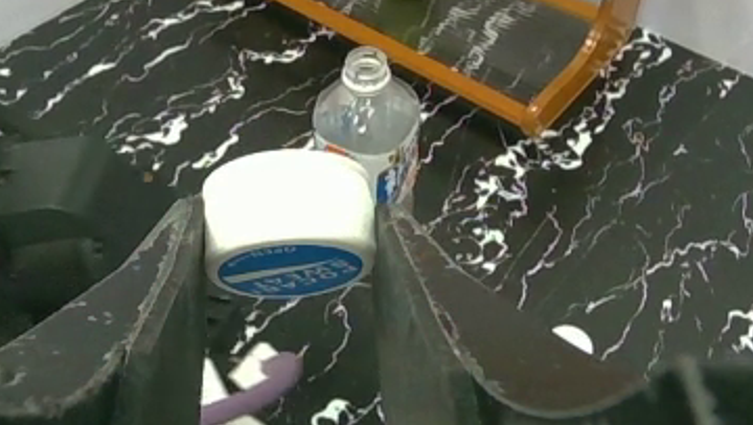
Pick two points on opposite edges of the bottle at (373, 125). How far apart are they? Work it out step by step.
Real size ≈ 6.8 cm
Opposite edges: (314, 123), (416, 127)
Apparent size = √((416 - 314)² + (127 - 123)²) = 102 px
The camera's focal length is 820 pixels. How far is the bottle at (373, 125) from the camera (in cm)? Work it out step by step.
Distance = focal length × real size / apparent size = 820 × 6.8 / 102 = 54.7 cm
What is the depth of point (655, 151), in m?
0.711
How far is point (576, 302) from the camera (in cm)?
60.9
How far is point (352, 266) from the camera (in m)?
0.136
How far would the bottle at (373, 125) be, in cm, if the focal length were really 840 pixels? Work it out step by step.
Distance = focal length × real size / apparent size = 840 × 6.8 / 102 = 56.0 cm
